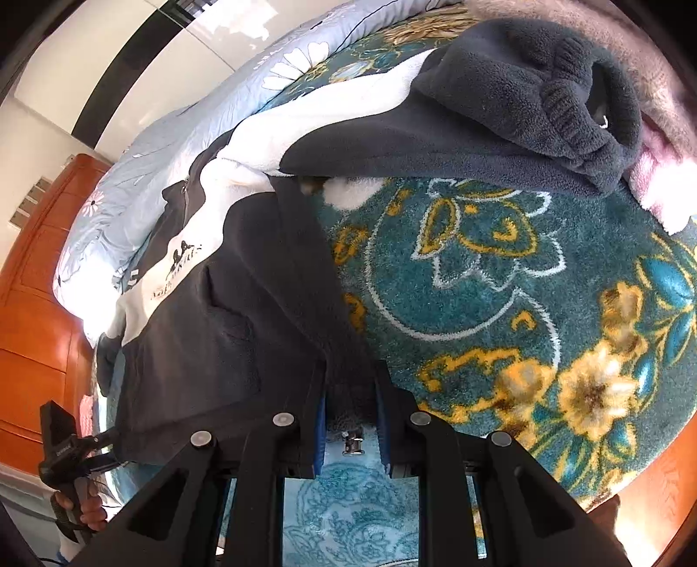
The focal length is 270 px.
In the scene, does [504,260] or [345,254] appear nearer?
[504,260]

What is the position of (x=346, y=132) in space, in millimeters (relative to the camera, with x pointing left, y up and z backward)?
(2, 115, -158)

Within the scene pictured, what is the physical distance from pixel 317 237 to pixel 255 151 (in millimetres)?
104

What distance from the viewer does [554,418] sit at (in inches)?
3.20

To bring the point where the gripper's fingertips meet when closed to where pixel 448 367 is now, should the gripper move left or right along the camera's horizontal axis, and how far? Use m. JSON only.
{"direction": "right", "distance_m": 0.044}

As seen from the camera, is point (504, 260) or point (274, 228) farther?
point (274, 228)

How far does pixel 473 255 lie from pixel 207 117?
0.82m

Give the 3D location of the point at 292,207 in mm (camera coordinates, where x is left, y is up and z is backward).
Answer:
(40, 66, -179)

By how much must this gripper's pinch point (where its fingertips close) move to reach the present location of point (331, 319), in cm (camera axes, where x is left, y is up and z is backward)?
(1.0, 2.7, -0.9)

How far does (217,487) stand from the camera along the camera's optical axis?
0.06m

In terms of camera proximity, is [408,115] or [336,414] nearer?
[336,414]

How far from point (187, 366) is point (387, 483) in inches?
7.07

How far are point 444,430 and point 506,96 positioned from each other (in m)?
0.13

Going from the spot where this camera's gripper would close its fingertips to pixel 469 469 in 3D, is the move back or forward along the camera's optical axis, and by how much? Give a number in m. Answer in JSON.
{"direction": "back", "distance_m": 0.067}

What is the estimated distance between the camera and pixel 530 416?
3.43 inches

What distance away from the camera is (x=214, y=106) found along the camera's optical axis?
0.70 meters

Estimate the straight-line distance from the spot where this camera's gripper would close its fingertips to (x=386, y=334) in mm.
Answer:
27

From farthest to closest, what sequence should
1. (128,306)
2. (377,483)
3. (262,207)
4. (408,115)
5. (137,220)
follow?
1. (137,220)
2. (128,306)
3. (262,207)
4. (408,115)
5. (377,483)

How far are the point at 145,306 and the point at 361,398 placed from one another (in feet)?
1.23

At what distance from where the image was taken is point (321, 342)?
0.13 meters

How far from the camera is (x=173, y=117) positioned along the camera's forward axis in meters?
1.00

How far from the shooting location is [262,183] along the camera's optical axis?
0.700 ft

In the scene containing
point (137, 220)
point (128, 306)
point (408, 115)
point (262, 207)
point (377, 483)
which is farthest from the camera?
point (137, 220)

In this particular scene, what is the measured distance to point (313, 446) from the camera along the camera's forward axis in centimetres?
6.9

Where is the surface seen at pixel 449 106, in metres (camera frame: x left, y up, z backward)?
(-0.059, 0.113, -0.117)

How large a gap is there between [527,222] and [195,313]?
0.812ft

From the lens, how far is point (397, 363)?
127 millimetres
